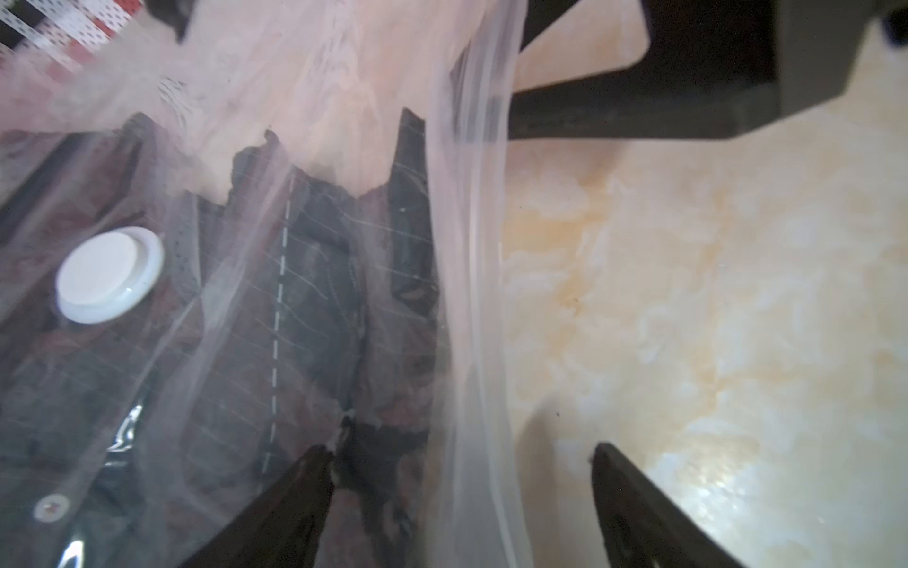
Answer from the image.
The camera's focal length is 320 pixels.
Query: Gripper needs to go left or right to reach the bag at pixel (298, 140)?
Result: Left
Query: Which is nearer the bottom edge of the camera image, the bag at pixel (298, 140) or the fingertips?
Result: The fingertips
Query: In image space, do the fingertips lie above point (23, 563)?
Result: Yes
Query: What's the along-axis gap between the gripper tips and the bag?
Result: ~5.9 inches
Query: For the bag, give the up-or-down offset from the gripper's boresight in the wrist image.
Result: Up by 2.8 inches
